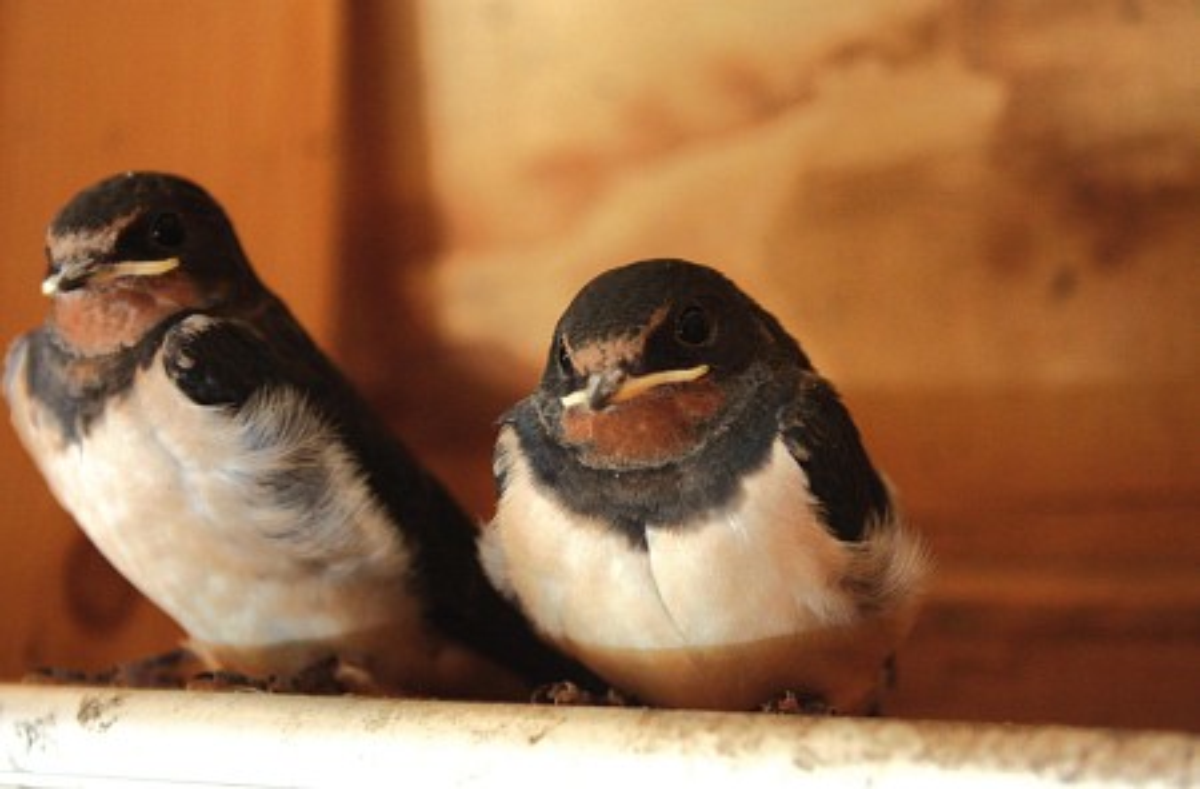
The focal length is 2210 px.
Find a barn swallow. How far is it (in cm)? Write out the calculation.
Position in the image: (700, 505)
Edges: (561, 318), (854, 713)
Span in pixels = sqrt((854 - 561)^2 + (713 - 318)^2) = 492 px
Actual span: about 6.3 cm
Distance = focal length * actual span / span in pixels = 2210 * 6.3 / 492 = 28.3 cm
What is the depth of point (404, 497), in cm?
32.5
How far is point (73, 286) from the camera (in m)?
0.305
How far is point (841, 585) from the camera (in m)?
0.283
